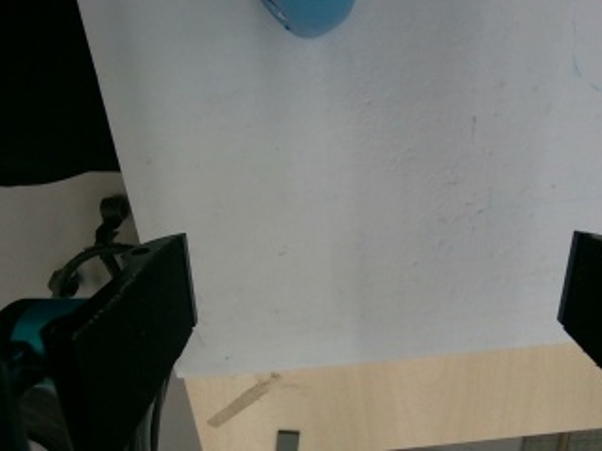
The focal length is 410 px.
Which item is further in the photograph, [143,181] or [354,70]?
[143,181]

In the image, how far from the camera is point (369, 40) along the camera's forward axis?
25.0 cm

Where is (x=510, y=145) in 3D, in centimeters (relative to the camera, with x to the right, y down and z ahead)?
(14.3, -5.5, 26.7)

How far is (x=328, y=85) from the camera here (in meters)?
0.26

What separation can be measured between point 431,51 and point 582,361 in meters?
0.29

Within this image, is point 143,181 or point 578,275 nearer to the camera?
point 578,275

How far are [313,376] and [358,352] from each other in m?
0.05

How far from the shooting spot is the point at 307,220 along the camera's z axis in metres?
0.29

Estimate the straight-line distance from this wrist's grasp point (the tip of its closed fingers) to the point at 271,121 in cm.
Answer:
17.8

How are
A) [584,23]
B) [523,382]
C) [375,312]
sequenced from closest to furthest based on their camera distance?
[584,23], [375,312], [523,382]

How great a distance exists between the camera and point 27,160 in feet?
1.24

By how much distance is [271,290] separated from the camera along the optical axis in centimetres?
31.0

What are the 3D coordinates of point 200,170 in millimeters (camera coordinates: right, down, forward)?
(-67, -37, 282)

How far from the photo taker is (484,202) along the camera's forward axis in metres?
0.28

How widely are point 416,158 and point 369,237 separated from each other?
0.213ft

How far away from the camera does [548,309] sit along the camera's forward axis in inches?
12.14

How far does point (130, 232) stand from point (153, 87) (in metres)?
0.75

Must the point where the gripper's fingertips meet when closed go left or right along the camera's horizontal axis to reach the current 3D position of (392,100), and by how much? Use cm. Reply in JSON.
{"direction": "right", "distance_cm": 4.2}

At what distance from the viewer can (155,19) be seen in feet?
0.83

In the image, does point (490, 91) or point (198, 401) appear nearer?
point (490, 91)

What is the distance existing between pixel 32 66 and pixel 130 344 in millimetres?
341

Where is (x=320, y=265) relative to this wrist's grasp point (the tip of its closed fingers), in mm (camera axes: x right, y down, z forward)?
(-2, 23, 191)

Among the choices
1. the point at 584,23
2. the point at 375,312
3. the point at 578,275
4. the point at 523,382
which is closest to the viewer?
the point at 578,275

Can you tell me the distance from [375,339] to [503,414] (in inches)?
6.02

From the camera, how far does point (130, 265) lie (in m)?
0.08

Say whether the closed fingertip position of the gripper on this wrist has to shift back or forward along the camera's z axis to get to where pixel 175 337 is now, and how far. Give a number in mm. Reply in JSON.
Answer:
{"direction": "back", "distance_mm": 21}

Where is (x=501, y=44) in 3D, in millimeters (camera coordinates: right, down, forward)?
(126, -114, 247)
